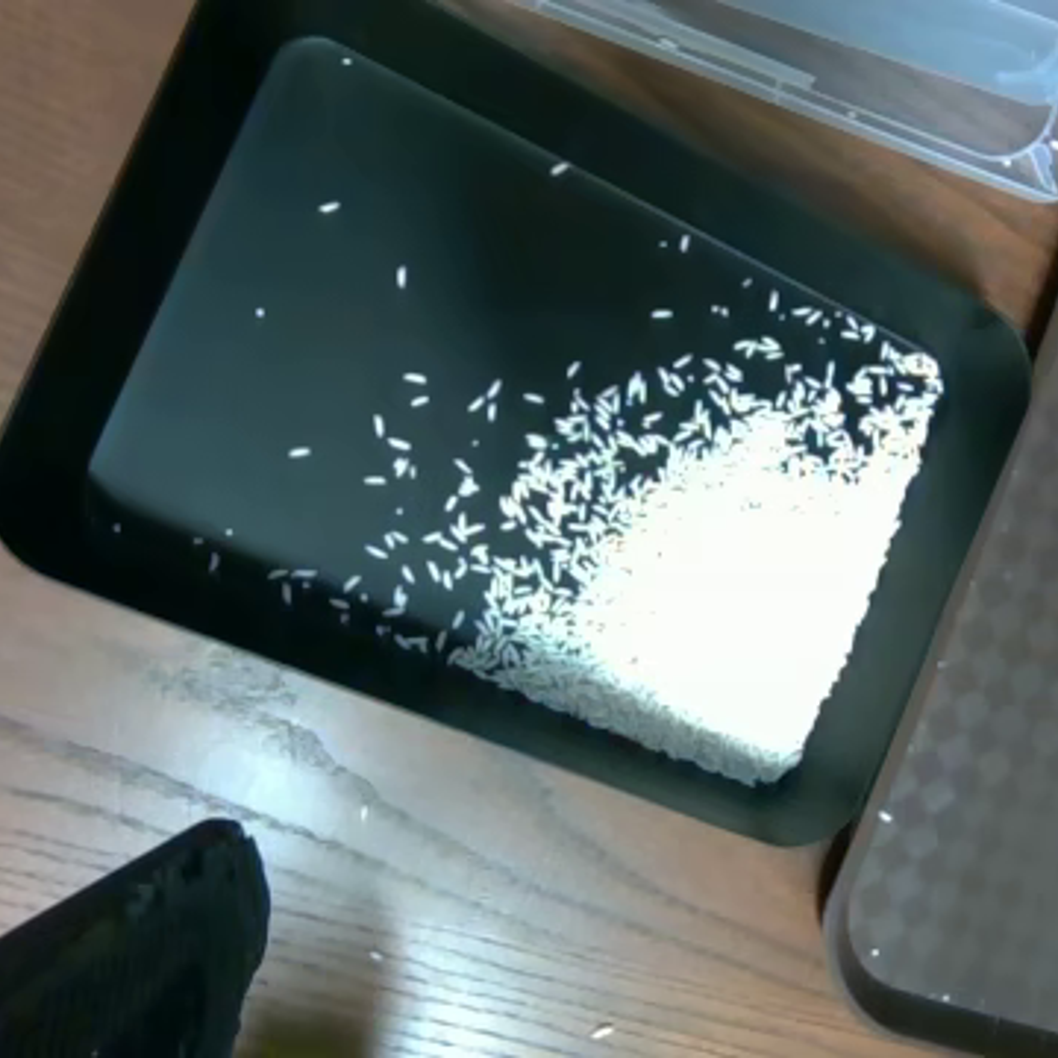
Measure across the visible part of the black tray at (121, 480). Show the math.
Real span ≈ 30.0 cm
Opposite edges: (95, 233), (951, 578)
Span in the image = √((951 - 95)² + (578 - 233)²) = 923 px
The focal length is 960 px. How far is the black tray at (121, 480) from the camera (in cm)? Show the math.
Depth = focal length × real span / span in the image = 960 × 30.0 / 923 = 31.2 cm
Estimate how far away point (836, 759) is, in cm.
34.5
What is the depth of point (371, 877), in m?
0.32
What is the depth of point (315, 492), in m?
0.30
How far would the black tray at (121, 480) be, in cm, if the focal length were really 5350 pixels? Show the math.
Depth = focal length × real span / span in the image = 5350 × 30.0 / 923 = 173.9 cm
